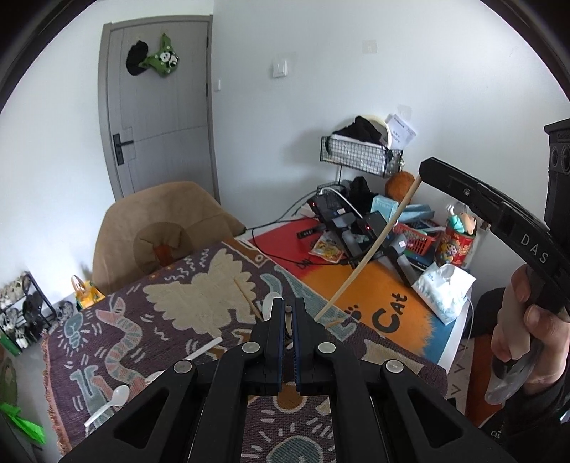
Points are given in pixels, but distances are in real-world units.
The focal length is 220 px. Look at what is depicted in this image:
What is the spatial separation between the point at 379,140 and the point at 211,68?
59.70 inches

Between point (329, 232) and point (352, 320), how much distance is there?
0.938 feet

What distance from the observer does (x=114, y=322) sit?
37.6 cm

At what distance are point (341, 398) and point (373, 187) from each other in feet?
2.716

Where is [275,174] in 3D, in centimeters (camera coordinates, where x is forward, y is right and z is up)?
(119.4, -6.3, 41.4)

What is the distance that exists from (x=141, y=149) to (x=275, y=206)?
108.1 centimetres

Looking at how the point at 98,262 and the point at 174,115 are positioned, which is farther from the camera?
the point at 174,115

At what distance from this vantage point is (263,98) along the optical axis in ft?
3.282

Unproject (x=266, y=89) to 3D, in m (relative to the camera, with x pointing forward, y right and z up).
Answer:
(0.957, -0.110, 0.854)

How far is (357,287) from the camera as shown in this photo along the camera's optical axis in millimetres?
512

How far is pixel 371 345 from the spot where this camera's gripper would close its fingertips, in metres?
0.325

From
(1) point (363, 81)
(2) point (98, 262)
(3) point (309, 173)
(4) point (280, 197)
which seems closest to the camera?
(2) point (98, 262)

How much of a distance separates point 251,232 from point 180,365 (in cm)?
64.8

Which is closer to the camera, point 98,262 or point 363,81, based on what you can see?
point 98,262

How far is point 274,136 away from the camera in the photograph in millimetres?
1071

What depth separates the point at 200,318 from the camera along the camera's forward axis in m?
0.420

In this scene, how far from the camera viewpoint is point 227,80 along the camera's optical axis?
114.5cm

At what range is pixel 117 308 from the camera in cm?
41.0

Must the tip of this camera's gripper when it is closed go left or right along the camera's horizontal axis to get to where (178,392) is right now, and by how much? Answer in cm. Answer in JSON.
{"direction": "left", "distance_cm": 3.4}

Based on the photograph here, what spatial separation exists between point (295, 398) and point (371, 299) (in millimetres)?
288

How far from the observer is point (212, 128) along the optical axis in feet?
4.968

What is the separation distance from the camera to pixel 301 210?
0.811 m

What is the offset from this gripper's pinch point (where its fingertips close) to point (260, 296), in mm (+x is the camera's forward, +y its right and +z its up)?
(348, -58, -73)

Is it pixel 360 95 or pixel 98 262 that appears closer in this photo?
pixel 98 262

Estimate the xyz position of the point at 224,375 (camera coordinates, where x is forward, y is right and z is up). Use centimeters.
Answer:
(6.3, -2.1, -4.3)

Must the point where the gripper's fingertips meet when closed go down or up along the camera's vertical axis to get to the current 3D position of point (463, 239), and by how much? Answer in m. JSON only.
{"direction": "up", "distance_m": 0.058}

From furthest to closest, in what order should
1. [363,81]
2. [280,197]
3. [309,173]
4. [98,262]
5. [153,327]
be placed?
[280,197]
[309,173]
[363,81]
[98,262]
[153,327]
